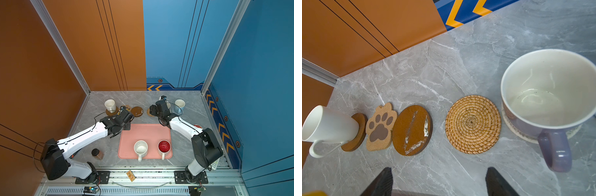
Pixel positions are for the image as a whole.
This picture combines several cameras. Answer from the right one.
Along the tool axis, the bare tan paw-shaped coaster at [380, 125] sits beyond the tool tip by 23.3 cm.
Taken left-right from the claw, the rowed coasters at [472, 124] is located 6.3 cm to the right.
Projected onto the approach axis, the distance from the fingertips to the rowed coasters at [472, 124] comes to 13.9 cm.
